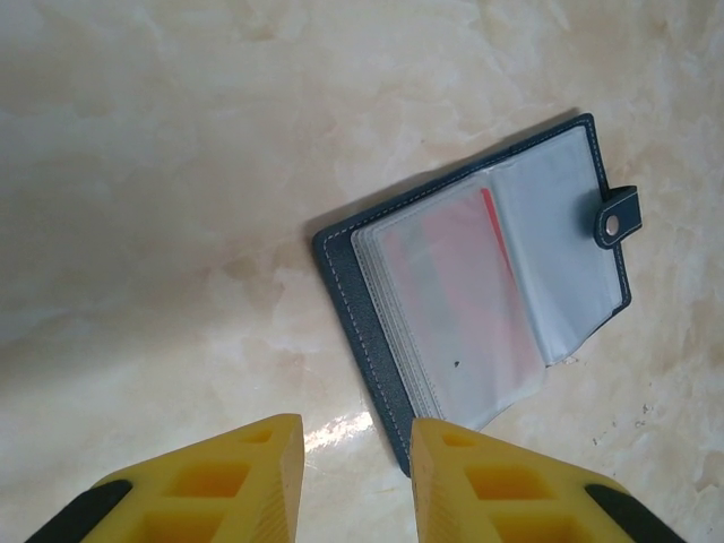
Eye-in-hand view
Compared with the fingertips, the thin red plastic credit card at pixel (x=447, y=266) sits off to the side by 34 mm to the right.
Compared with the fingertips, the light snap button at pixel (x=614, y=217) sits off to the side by 120 mm to the right.
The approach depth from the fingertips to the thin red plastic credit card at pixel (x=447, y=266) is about 87 mm.
